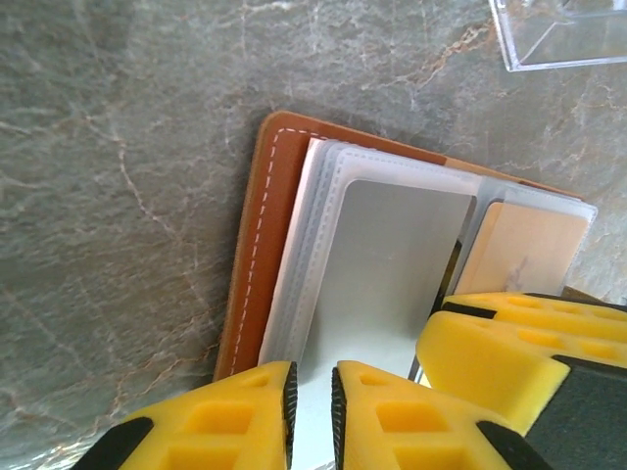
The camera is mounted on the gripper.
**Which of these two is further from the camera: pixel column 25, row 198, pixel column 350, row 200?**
pixel column 350, row 200

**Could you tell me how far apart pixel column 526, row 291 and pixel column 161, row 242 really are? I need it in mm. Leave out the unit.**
138

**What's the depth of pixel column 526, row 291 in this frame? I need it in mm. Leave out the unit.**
150

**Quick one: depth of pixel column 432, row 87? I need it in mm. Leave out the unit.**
101

